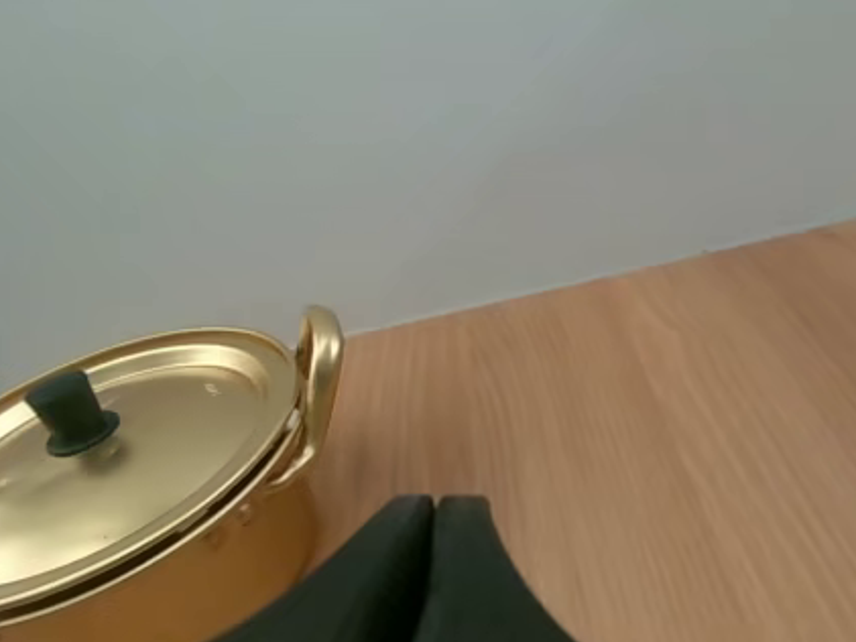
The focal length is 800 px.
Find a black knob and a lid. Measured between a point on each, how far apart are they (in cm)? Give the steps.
Black knob: at (66, 403), depth ~ 28.7 cm
Lid: at (100, 458), depth ~ 28.9 cm
Gap in the image plane ~ 2.3 cm
Depth gap = 28.9 - 28.7 = 0.2 cm
Distance = sqrt(gap in the image plane**2 + depth gap**2) = sqrt(2.3**2 + 0.2**2) = 2.3 cm
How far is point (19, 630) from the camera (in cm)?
23.8
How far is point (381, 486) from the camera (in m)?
0.360
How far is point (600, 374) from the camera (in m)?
0.400
